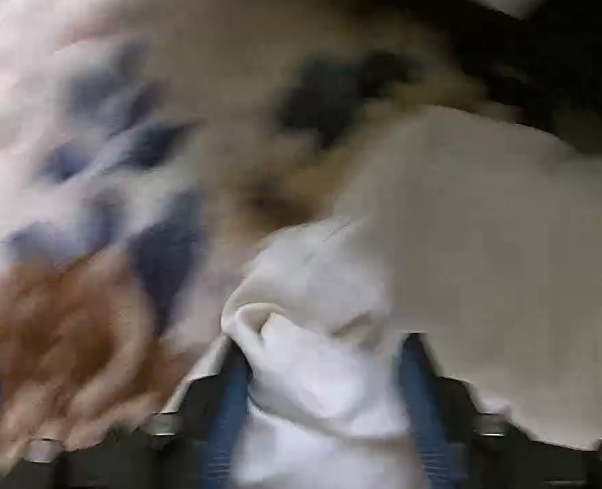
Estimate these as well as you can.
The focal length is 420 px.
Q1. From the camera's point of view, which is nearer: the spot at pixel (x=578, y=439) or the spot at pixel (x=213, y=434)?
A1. the spot at pixel (x=213, y=434)

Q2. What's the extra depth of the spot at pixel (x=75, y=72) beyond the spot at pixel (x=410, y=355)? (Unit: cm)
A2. approx. 5.3cm

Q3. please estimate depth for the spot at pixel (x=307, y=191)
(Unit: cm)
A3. approx. 13.5cm

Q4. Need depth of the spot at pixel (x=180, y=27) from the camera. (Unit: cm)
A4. approx. 15.1cm

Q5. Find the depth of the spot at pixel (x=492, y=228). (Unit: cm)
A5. approx. 12.6cm

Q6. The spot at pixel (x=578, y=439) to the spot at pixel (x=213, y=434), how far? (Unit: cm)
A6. approx. 12.3cm

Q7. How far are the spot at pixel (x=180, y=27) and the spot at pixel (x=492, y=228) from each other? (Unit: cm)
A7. approx. 14.4cm

